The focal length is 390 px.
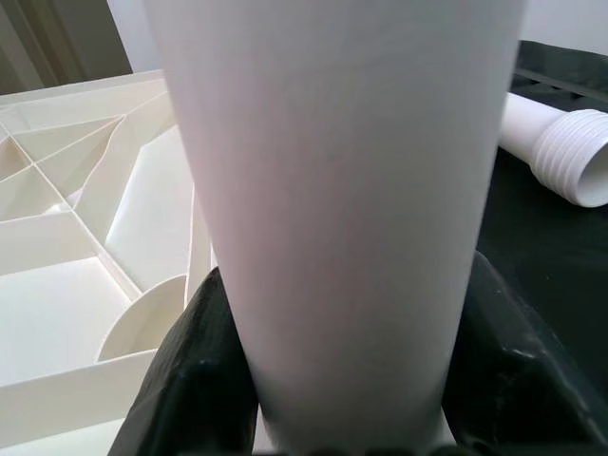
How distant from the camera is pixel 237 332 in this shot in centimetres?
6.1

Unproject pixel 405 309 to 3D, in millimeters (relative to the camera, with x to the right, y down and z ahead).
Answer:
(13, 11, 51)

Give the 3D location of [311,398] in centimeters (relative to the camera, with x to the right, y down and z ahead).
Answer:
(0.1, 2.7, 5.9)

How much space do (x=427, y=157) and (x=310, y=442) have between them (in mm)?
50

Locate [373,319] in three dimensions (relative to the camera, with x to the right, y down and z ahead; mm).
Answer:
(9, 13, 51)

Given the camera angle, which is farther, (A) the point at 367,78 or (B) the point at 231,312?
(B) the point at 231,312

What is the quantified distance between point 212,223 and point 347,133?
2.3cm

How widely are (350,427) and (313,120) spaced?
48mm

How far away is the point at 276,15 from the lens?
3.9 centimetres

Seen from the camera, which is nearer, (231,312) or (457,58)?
(457,58)

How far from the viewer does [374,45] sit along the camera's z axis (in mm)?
40

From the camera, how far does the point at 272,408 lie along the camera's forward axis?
0.215 feet

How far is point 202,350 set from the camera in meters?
0.057

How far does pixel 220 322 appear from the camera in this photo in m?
0.061

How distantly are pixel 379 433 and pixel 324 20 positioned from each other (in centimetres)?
6.0

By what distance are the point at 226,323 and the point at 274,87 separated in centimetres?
3.7

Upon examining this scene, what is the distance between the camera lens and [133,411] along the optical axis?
5.7 cm

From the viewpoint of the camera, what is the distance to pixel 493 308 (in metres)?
0.059

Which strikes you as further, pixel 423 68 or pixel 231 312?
pixel 231 312

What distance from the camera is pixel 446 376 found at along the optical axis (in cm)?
6.3
